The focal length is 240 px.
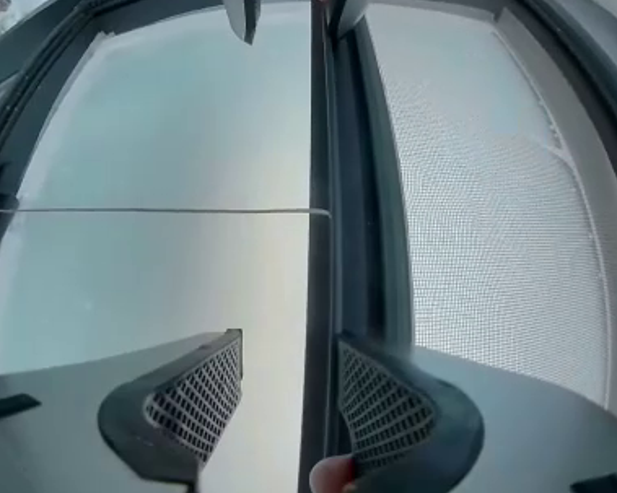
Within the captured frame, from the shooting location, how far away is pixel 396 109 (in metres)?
0.225

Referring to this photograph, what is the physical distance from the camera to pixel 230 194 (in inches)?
8.03

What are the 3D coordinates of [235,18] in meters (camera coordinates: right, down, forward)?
(-0.050, -0.161, 0.125)

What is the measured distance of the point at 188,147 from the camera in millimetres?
216

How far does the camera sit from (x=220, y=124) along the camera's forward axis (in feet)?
0.729

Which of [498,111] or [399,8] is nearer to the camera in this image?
[498,111]

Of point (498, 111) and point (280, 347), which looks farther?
point (498, 111)

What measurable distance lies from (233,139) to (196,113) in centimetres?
6.5

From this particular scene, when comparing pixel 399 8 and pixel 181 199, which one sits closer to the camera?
pixel 181 199

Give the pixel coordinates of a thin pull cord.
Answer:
[153, 210]

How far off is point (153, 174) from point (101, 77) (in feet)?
0.856

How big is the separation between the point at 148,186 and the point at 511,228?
1.147 feet

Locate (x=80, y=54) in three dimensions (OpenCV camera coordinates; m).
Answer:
(-0.408, -0.333, 0.248)

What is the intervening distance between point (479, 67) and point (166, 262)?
17.33 inches

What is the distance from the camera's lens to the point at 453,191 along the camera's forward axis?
20.4cm

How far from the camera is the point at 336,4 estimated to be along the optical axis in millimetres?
117

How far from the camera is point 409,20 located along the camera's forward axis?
10.52 inches

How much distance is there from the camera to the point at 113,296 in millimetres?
182

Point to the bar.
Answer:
(321, 204)
